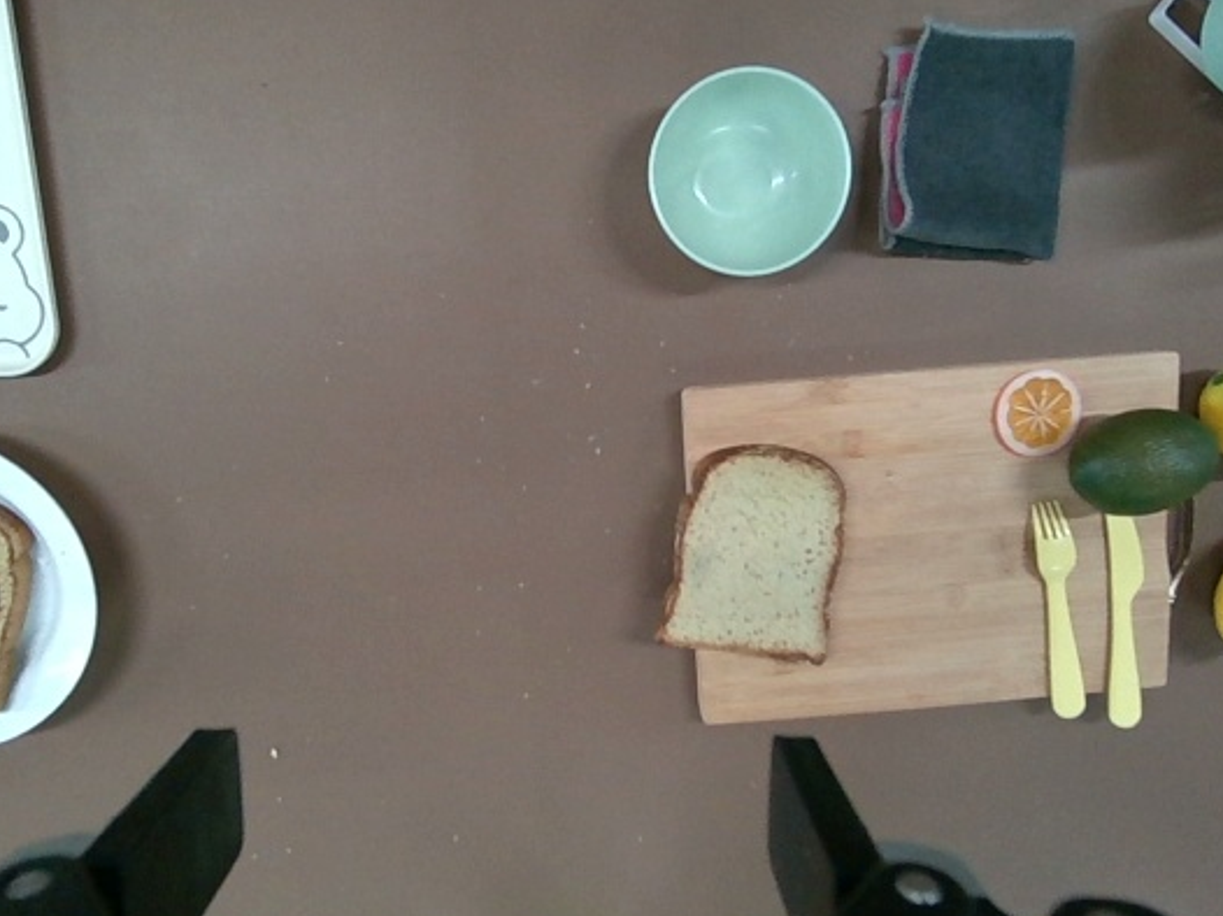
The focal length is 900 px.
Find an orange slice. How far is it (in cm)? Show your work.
Pixel: (1040, 408)
Edges: (993, 412), (1080, 412)
Span in pixels = 1080 - 993 = 87 px
True span ≈ 5.7 cm
Distance = focal length × true span / span in pixels = 900 × 5.7 / 87 = 59.0 cm
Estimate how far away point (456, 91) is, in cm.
57.2
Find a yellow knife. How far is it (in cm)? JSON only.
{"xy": [1121, 687], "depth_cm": 61.9}
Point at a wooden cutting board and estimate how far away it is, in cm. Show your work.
Pixel: (935, 598)
Edges: (926, 371), (951, 703)
Span in pixels = √((951 - 926)² + (703 - 371)²) = 333 px
True span ≈ 23.6 cm
Distance = focal length × true span / span in pixels = 900 × 23.6 / 333 = 63.8 cm
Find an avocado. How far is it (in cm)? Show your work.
Pixel: (1142, 461)
Edges: (1145, 410), (1145, 512)
Span in pixels = 512 - 410 = 102 px
True span ≈ 6.3 cm
Distance = focal length × true span / span in pixels = 900 × 6.3 / 102 = 55.6 cm
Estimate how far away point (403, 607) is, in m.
0.633
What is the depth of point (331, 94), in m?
0.573
